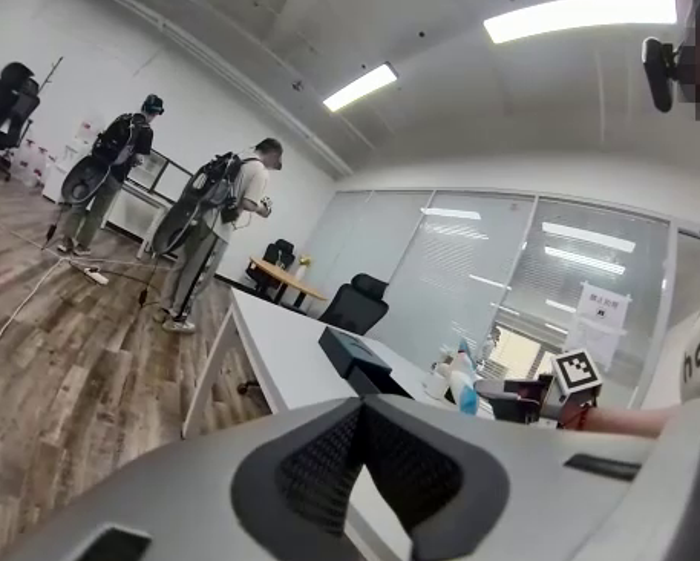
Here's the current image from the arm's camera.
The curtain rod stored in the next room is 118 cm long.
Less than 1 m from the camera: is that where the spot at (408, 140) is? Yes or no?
No

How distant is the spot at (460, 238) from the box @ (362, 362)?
The vector from the box @ (362, 362) to the spot at (460, 238) has a length of 1.82 m.

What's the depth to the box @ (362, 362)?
The box @ (362, 362) sits 0.60 m from the camera.

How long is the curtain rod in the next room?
The curtain rod is 118 cm long.

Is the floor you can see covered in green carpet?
No, the floor has a brown wood-plank look.

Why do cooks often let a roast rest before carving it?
Resting lets the juices settle so that less is lost when the meat is cut.

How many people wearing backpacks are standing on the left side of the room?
There are two people wearing backpacks.

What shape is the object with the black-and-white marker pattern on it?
A cube

